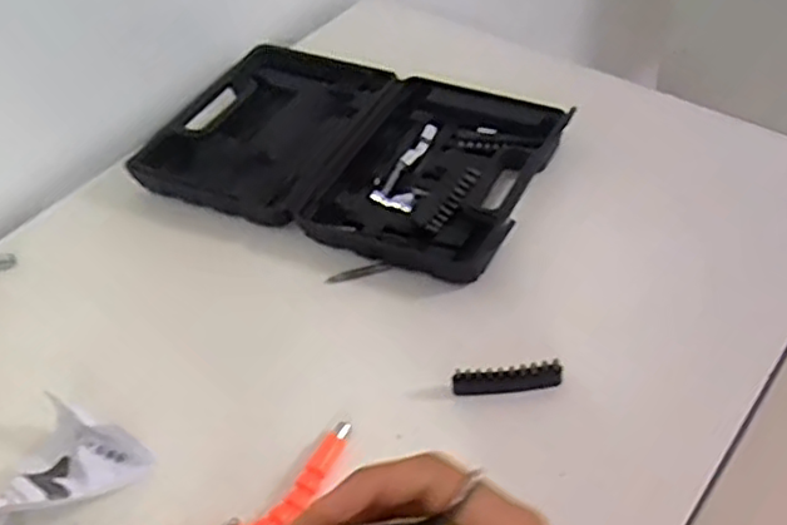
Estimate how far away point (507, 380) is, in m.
0.529
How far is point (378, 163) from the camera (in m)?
0.662
